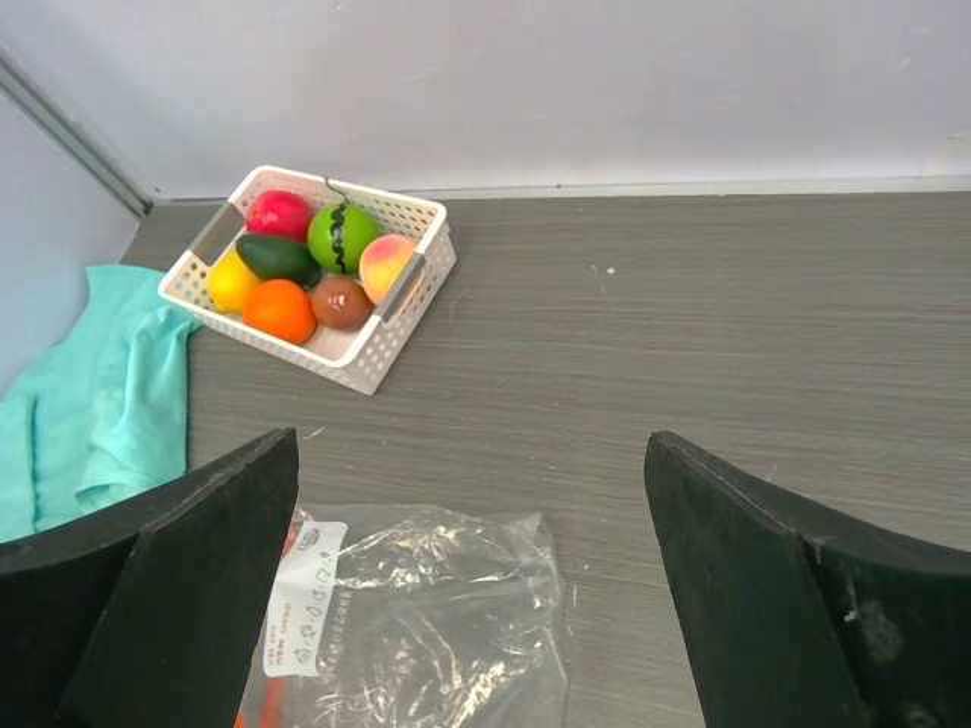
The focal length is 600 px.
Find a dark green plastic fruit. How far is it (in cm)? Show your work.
Position in the image: (275, 257)
Edge pixels: (237, 252), (319, 266)
Size in pixels = sqrt((319 - 237)^2 + (266 - 252)^2) = 83 px
Actual size ≈ 9.2 cm
Distance = focal length * actual size / size in pixels = 600 * 9.2 / 83 = 66.5 cm
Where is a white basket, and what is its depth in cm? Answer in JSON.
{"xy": [355, 360], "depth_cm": 56.7}
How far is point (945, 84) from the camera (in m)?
0.521
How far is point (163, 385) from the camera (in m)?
0.678
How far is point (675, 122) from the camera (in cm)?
61.4
